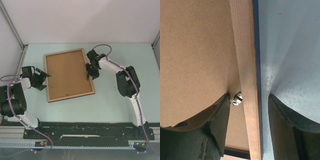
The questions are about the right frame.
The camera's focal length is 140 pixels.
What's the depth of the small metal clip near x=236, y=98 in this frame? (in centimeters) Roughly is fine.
Approximately 16 centimeters
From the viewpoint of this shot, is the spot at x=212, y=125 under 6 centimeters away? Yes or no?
No
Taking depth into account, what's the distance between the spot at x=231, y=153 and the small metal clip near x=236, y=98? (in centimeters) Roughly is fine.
Approximately 11 centimeters
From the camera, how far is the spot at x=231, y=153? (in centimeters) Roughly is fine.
Approximately 22 centimeters
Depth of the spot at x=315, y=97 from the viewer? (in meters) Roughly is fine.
Approximately 0.13 meters
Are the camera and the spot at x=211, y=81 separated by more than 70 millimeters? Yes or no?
Yes
